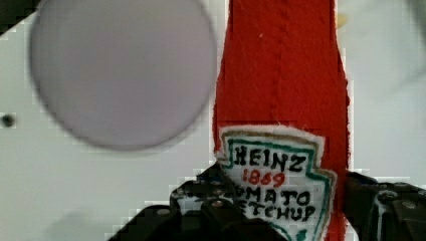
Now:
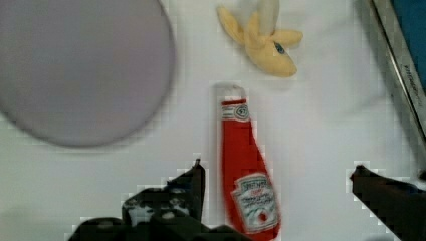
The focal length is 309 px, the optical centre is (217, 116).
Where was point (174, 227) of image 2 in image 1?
on the gripper
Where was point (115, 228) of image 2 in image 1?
on the gripper
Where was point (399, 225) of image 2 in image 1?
on the gripper
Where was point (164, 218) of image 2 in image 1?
on the gripper
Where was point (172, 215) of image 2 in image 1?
on the gripper
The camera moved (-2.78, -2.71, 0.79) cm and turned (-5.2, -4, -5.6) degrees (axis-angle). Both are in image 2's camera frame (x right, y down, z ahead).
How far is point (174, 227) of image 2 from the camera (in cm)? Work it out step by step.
Match in image 1: it moves with the camera, so can't triangulate
Depth: about 9.4 cm
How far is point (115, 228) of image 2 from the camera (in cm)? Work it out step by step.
Match in image 1: it moves with the camera, so can't triangulate
Depth: about 9.3 cm
